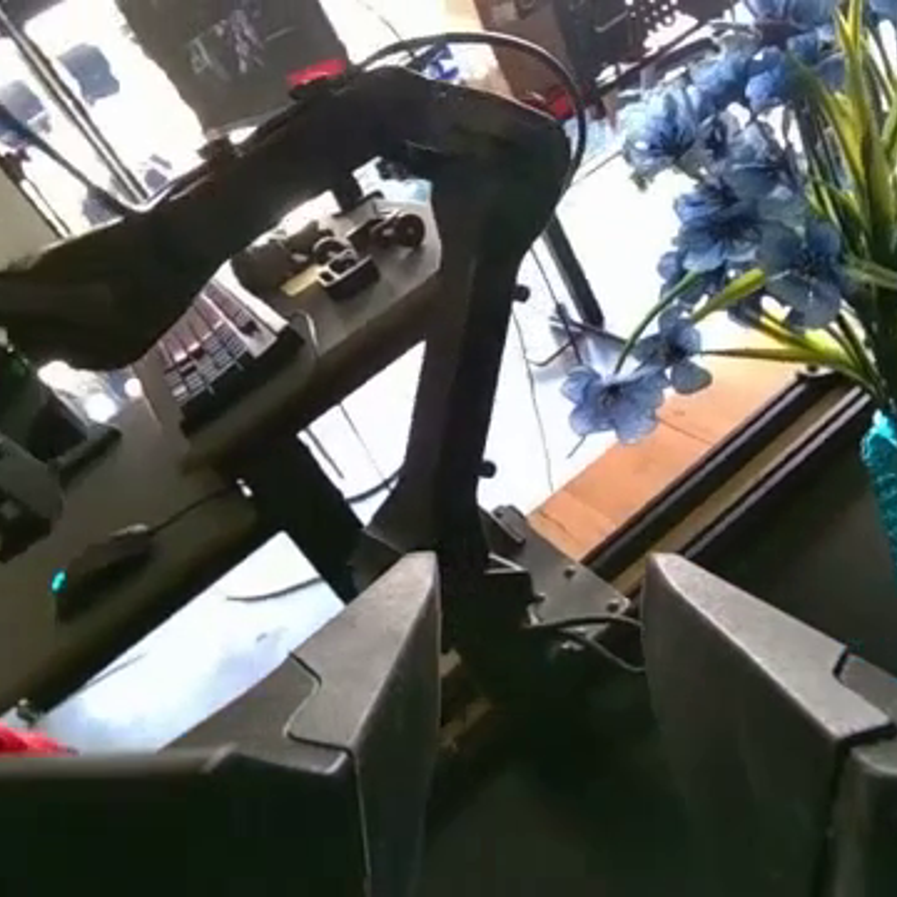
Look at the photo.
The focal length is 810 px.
Question: Would the gripper still be short of the blue spray at column 865, row 203 after advancing 30 cm in the direction it points? True or false?
Answer: False.

Question: What direction, left or right, puts the gripper in line with the blue spray at column 865, row 203?
Answer: Right.

